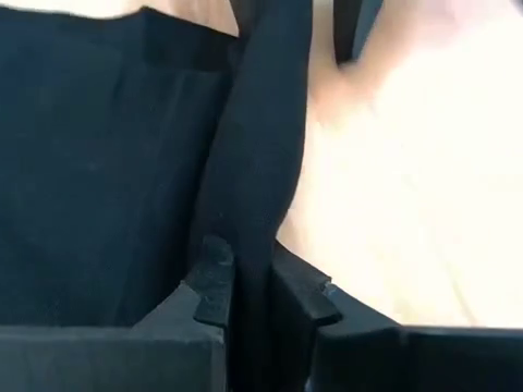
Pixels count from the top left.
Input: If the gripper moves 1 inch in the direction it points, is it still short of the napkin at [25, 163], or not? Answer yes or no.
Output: No
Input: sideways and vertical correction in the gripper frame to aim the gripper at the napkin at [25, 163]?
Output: The in-plane displacement from the gripper axis to the napkin at [25, 163] amounts to 2.8 inches left and 1.1 inches up.
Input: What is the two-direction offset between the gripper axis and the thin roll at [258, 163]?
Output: 0.1 inches right and 1.2 inches up, then it's aligned.
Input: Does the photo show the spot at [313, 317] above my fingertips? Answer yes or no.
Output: No.
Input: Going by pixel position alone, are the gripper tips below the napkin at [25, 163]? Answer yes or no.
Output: Yes.
